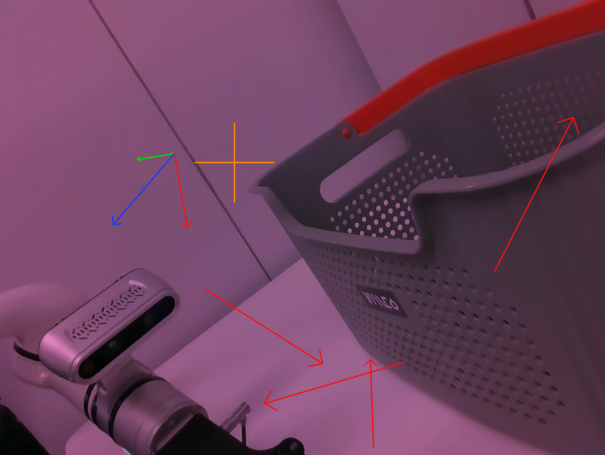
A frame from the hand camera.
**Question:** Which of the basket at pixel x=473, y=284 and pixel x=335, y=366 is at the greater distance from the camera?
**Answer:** Pixel x=335, y=366.

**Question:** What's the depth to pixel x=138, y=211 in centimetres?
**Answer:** 83.5 centimetres.

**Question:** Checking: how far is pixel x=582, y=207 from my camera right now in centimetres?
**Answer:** 22.8 centimetres.

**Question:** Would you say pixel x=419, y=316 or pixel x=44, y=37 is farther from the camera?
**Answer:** Pixel x=44, y=37.

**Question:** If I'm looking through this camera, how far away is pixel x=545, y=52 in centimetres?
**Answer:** 47.8 centimetres.

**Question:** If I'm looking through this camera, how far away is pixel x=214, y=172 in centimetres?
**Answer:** 87.8 centimetres.

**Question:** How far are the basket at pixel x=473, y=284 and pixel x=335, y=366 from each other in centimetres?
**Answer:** 30.4 centimetres.

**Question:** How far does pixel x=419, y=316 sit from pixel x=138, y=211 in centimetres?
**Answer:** 57.6 centimetres.

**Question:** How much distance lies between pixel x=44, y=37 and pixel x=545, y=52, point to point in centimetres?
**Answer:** 62.6 centimetres.

